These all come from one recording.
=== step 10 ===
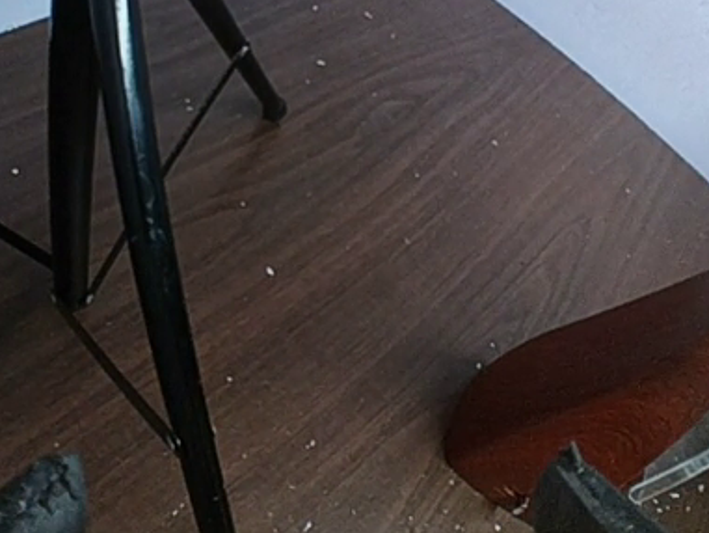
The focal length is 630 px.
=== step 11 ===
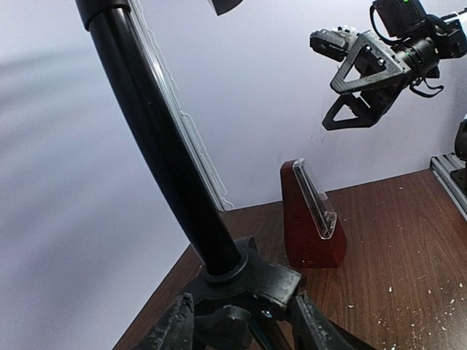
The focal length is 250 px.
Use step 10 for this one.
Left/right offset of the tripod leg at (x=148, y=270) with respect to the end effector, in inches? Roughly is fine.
left 2 inches
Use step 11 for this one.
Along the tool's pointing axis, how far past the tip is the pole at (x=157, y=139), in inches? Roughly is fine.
1 inch
